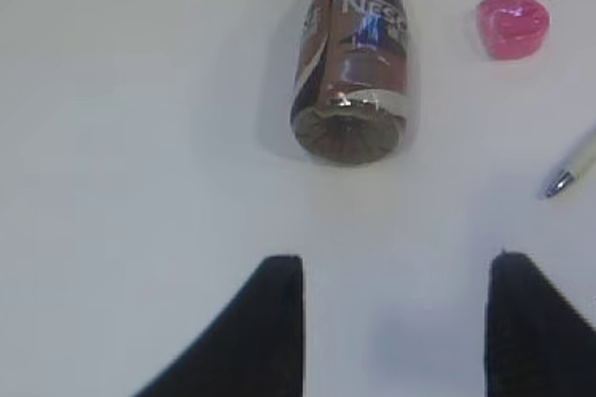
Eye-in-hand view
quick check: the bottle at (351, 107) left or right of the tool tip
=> left
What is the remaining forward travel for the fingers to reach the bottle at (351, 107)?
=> 246 mm
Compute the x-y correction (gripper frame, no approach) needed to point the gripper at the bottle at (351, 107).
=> left 18 mm and down 62 mm
